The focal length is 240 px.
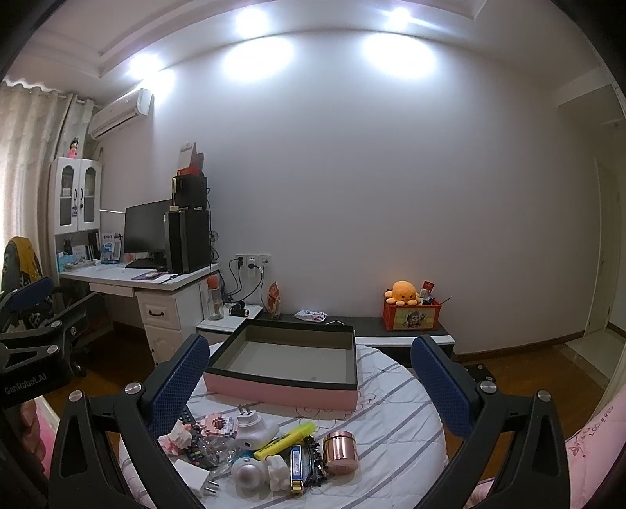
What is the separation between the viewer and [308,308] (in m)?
1.573

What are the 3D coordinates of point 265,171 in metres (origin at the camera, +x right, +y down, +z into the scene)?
(-0.270, -0.615, 1.436)

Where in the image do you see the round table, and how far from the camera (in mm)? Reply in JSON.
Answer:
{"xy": [395, 426], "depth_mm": 307}

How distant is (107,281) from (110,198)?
42.52 inches

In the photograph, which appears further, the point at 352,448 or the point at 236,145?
the point at 236,145

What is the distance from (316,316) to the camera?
148.8 cm

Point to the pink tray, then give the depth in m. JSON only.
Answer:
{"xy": [285, 385], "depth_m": 0.367}

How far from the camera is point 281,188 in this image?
1.446m

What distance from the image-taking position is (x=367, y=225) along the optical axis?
1428mm

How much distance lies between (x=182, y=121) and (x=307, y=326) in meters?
1.815

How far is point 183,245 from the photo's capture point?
1241 mm

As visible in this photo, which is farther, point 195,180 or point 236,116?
point 236,116

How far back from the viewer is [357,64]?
120.6cm

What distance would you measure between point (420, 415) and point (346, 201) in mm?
1275

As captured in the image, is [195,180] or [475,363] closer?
[195,180]

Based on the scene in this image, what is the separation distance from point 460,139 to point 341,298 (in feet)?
4.516

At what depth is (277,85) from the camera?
1.307 metres

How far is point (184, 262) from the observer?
49.68 inches

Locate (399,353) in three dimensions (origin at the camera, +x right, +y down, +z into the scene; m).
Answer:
(0.487, 0.454, 1.168)
